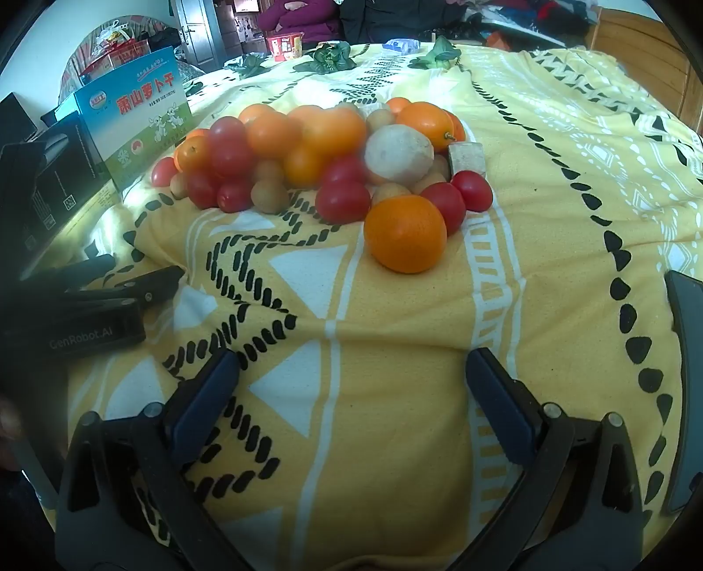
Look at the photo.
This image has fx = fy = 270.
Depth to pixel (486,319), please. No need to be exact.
~12cm.
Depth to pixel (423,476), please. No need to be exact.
~9cm.
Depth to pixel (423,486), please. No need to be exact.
~8cm.
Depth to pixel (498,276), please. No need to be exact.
~13cm.
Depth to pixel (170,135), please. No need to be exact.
~32cm.
